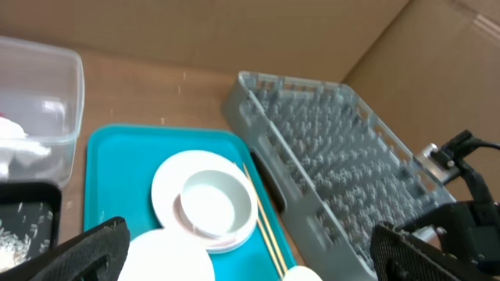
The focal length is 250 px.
How far away is the small white round cup at <216, 197> from the hand's fingertips?
Answer:
approximately 37 cm
Give the straight-line distance between the teal plastic serving tray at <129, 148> and the tool tip.
Answer:
approximately 41 cm
